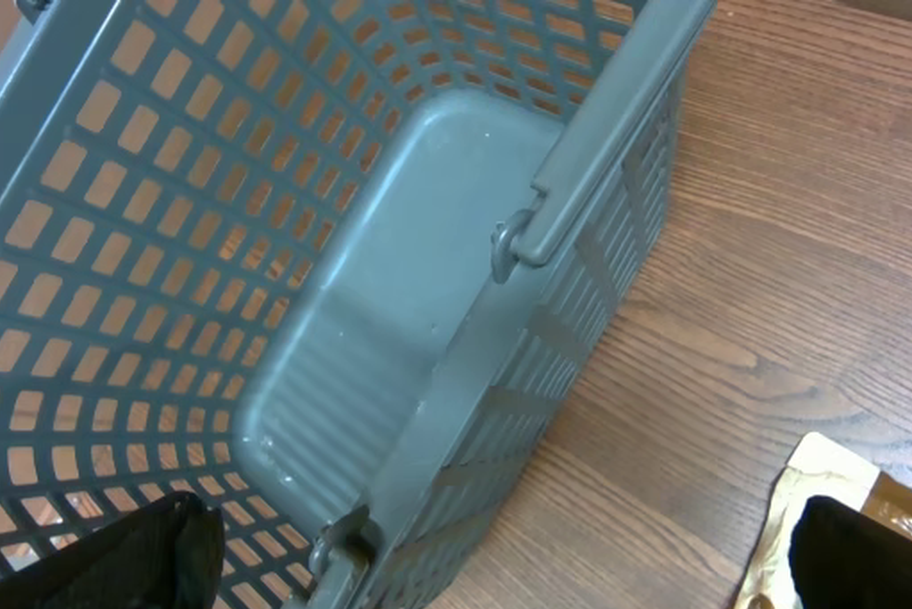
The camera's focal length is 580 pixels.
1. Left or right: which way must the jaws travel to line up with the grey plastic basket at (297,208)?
left
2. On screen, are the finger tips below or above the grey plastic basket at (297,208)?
In the photo, the finger tips are below the grey plastic basket at (297,208).
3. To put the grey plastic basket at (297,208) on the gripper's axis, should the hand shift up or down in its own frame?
Move the gripper down.
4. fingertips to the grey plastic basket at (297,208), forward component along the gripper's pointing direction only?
About 0.355 m, forward only.
